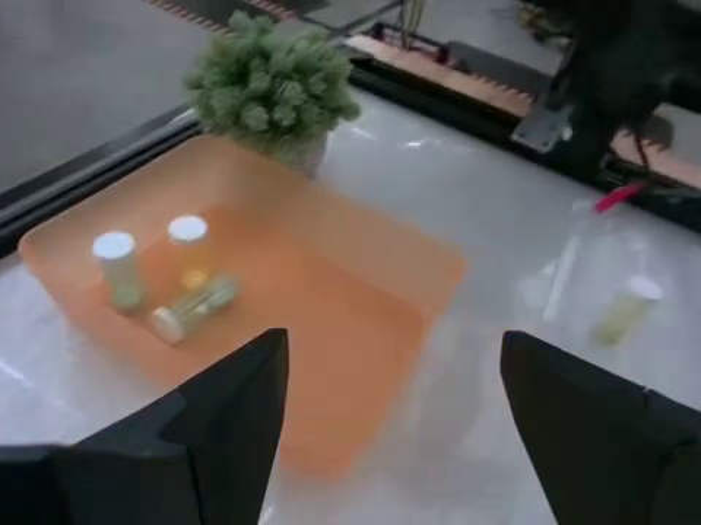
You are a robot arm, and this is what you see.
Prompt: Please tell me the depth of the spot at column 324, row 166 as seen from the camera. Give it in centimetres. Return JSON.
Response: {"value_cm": 51.7}

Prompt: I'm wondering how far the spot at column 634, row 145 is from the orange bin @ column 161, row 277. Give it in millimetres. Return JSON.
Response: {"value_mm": 584}

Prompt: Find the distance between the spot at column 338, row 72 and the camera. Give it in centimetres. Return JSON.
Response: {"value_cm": 41.5}

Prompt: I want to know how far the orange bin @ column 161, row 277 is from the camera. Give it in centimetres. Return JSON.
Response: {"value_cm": 37.2}

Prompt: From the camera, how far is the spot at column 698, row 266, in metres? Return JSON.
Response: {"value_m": 0.501}

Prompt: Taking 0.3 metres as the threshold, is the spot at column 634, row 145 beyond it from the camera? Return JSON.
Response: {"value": true}

